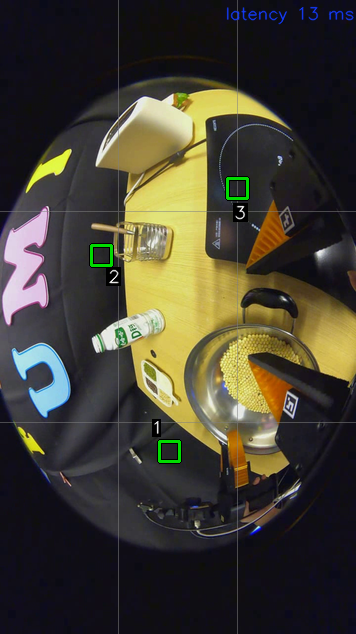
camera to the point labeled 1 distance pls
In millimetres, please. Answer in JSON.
{"result_mm": 686}
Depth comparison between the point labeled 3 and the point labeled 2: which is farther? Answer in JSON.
{"result": "point labeled 2"}
